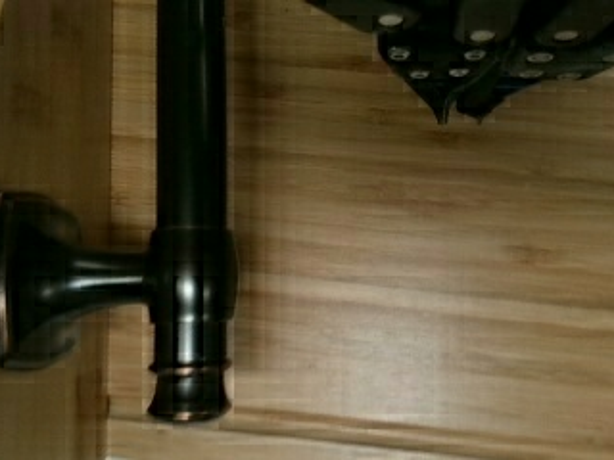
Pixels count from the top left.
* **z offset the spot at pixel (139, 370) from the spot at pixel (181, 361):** 6.8 cm
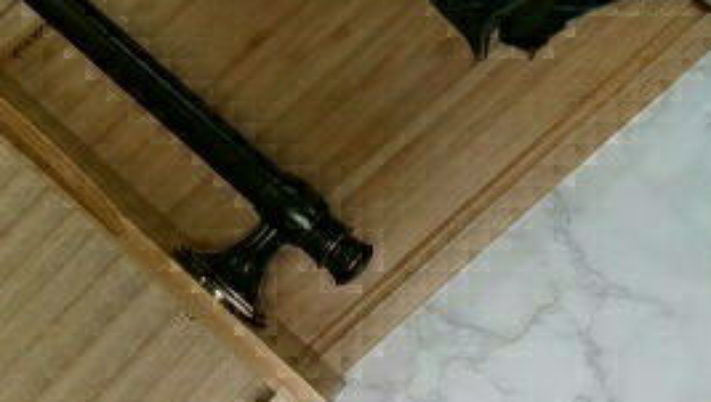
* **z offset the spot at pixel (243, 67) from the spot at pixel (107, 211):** 9.3 cm
